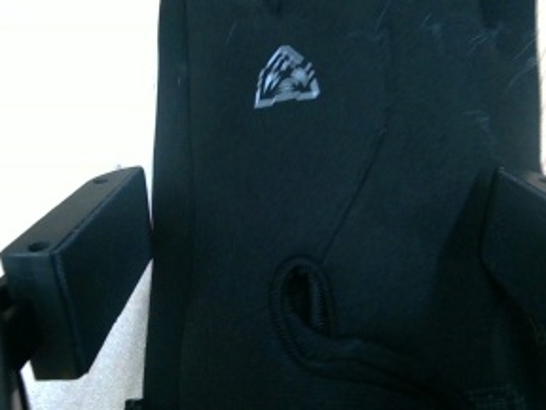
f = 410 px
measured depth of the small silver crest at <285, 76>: 0.109 m.
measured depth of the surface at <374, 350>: 0.094 m.
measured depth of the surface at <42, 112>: 0.122 m.
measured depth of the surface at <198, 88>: 0.108 m.
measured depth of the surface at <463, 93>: 0.106 m.
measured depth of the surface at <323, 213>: 0.100 m.
